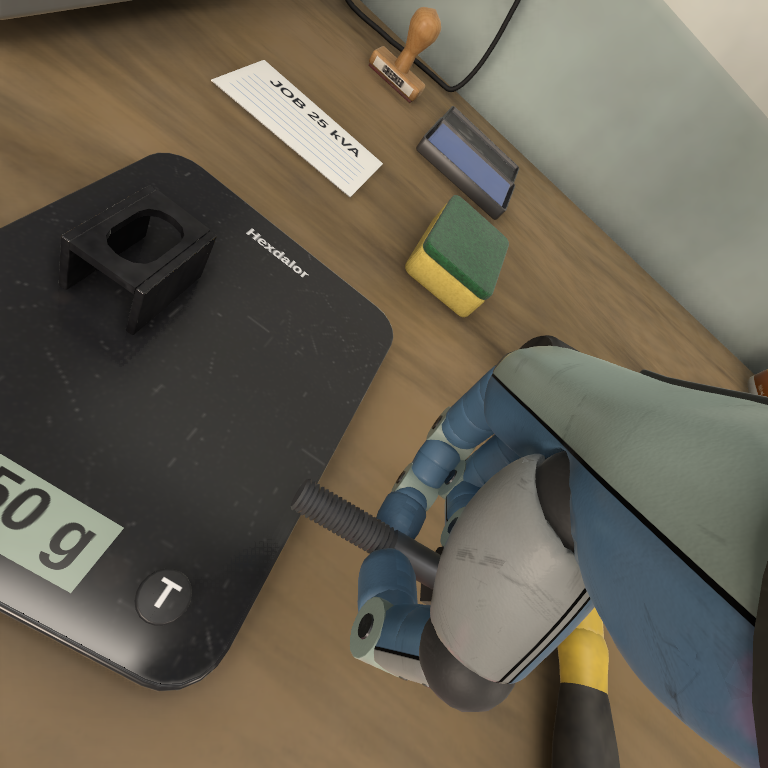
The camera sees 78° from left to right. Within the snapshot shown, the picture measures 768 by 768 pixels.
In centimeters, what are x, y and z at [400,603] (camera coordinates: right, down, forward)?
(0.4, 5.4, 11.6)

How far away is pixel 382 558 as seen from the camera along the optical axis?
12.6 cm

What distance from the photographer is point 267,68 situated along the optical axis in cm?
38.8

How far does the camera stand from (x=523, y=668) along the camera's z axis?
0.079 metres

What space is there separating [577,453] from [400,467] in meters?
0.202

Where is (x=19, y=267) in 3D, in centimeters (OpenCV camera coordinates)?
(-14.7, -4.7, 18.9)

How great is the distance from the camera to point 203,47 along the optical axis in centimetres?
35.8

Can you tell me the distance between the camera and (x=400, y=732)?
20.0 centimetres

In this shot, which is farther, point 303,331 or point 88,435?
point 303,331

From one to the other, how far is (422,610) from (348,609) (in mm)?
128

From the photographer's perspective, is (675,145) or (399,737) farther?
(675,145)

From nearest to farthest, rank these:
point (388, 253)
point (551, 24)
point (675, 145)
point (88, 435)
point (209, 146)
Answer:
point (88, 435)
point (209, 146)
point (388, 253)
point (551, 24)
point (675, 145)

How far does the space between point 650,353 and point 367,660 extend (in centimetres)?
54.9

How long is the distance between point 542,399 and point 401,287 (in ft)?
0.891

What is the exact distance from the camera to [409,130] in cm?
48.2

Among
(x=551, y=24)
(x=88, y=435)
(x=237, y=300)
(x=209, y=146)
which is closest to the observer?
(x=88, y=435)

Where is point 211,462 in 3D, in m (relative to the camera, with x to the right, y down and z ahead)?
(-0.071, 0.032, 0.193)

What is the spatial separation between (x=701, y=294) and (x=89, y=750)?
81.1cm

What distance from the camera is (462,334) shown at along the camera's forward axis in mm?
363

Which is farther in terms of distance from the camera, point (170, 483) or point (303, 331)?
point (303, 331)

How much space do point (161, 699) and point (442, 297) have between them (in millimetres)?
294

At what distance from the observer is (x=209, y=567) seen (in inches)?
6.87

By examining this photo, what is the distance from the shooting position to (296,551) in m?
0.213
